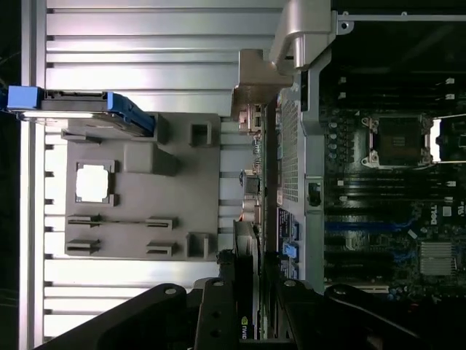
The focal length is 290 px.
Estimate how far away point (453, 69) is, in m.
0.378
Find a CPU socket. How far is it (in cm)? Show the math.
Position in the image: (398, 142)
Endpoints: (368, 142), (429, 142)
Apparent span = 429 − 368 = 61 px
Real span ≈ 8.1 cm
Distance = focal length × real span ÷ apparent span = 290 × 8.1 ÷ 61 = 38.5 cm
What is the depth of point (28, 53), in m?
0.420
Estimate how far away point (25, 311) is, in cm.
41.3
